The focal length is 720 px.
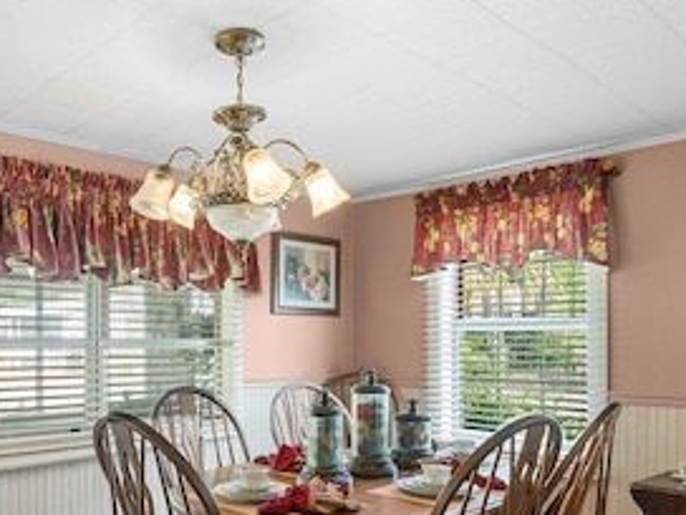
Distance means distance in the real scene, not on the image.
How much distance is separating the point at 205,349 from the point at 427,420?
1.47 metres

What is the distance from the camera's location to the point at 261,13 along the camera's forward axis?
2153 millimetres

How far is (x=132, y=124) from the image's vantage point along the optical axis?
3110mm

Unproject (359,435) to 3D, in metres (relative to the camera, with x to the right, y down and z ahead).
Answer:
(0.05, 0.67, 2.67)

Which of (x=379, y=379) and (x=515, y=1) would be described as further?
(x=379, y=379)

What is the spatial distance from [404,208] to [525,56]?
194cm

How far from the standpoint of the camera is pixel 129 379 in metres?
3.51

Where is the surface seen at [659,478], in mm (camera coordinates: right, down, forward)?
(1272, 916, 3068)

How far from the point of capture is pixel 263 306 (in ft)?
13.5

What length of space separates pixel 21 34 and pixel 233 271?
187 cm

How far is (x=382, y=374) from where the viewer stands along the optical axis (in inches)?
175

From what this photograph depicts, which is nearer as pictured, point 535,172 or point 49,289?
point 49,289

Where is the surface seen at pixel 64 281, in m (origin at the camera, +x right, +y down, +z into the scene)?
(-1.31, 0.12, 3.23)

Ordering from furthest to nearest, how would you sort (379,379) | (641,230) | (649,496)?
(379,379) → (641,230) → (649,496)

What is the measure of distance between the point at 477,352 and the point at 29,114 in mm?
2646

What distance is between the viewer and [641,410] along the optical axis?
3.46m

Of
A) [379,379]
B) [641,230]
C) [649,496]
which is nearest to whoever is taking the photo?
[649,496]

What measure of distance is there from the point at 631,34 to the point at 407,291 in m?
2.21

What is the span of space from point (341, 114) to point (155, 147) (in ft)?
3.20

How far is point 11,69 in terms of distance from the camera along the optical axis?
8.09 ft

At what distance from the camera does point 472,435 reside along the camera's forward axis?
4.10 meters

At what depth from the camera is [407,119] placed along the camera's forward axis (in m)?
3.19
